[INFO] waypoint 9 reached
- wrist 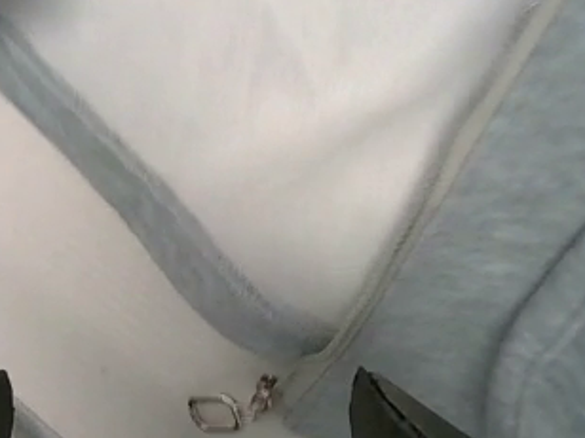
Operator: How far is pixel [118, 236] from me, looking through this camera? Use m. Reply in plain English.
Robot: Estimated at 0.287 meters.
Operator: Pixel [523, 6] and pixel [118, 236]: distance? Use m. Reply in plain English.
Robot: Roughly 0.163 meters in a straight line.
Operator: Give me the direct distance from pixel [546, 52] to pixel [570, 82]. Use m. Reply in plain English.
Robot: Roughly 0.011 meters.
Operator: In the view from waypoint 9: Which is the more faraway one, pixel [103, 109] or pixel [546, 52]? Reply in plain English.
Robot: Pixel [103, 109], by depth.
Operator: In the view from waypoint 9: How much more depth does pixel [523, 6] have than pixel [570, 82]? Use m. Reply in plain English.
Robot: My estimate is 0.042 meters.
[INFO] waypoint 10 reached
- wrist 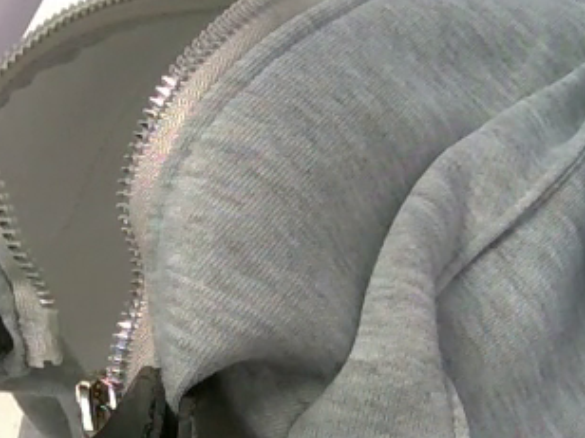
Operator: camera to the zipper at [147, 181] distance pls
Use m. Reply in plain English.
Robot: Roughly 0.139 meters from the viewpoint.
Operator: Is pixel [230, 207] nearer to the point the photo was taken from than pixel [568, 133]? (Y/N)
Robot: Y.
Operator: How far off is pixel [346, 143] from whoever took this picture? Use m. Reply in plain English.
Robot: Roughly 0.150 meters from the viewpoint.
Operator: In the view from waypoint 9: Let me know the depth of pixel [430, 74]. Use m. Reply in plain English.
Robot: About 0.268 meters.
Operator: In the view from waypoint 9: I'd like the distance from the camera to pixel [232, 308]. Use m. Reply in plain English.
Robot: Roughly 0.284 meters.
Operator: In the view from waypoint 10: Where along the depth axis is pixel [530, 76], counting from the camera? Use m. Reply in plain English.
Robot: Close to 0.182 meters.
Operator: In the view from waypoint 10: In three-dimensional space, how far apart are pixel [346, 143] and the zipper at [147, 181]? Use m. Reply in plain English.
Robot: Somewhere around 0.040 meters.
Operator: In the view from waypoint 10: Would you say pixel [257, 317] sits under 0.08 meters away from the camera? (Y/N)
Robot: N.
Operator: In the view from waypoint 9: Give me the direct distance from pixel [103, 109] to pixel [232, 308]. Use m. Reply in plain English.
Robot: Just about 0.090 meters.
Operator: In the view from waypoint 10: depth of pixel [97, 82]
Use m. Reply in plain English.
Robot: Somewhere near 0.163 meters.
